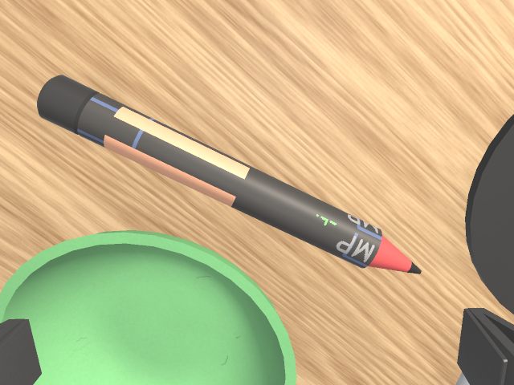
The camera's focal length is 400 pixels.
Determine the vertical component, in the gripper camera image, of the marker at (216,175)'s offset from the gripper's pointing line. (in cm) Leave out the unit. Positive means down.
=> -3.8
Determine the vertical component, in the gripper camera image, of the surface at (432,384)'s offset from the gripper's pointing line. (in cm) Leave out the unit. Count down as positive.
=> 4.1
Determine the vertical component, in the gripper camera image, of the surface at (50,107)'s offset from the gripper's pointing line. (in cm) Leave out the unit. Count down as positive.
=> -5.5
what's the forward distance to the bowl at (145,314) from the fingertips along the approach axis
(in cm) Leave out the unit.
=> 2.8
